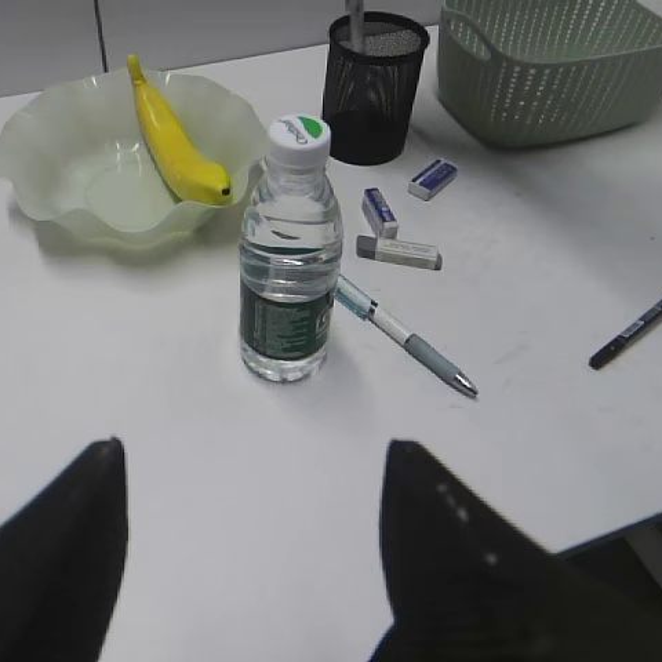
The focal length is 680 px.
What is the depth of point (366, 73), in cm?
54.2
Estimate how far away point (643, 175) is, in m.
0.588
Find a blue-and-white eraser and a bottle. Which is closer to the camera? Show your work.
Blue-and-white eraser: at (435, 178), depth ≈ 56.7 cm
Bottle: at (290, 237), depth ≈ 35.0 cm
Depths: 35.0 < 56.7
Answer: bottle
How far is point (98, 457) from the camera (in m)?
0.107
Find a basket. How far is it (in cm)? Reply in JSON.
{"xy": [535, 72], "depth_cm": 54.4}
